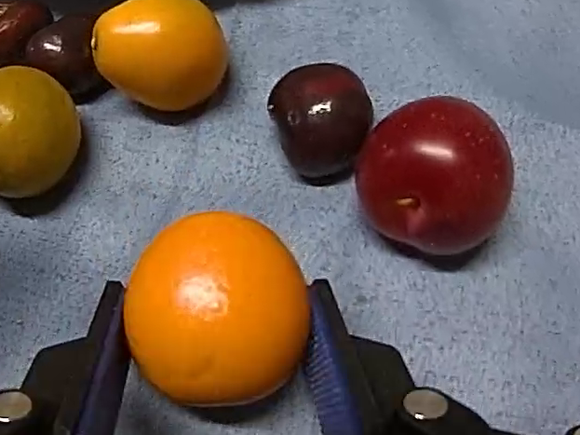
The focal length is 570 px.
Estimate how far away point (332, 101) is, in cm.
14.8
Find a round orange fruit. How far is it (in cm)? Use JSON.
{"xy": [215, 294], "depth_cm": 9.7}
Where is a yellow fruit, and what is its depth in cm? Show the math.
Pixel: (158, 47)
Endpoints: (107, 79), (218, 24)
Span in pixels = sqrt((218 - 107)^2 + (79 - 24)^2) = 124 px
Actual span: about 3.7 cm
Distance = focal length * actual span / span in pixels = 570 * 3.7 / 124 = 17.0 cm
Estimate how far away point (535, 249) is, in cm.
13.3
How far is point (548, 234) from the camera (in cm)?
13.6
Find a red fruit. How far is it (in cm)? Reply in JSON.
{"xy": [438, 160], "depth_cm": 12.0}
